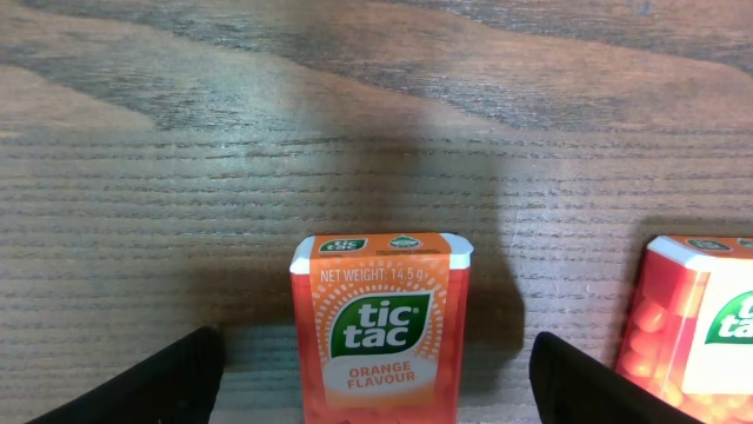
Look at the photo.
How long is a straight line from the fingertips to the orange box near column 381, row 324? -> The fingertips are 0.017 meters from the orange box near column 381, row 324.
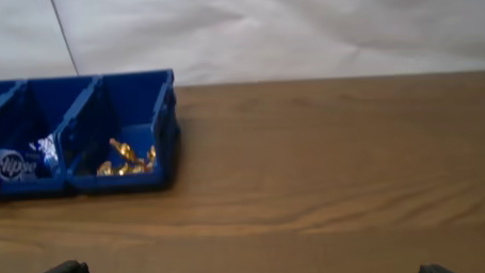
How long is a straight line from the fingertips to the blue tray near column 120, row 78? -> The fingertips are 0.423 meters from the blue tray near column 120, row 78.
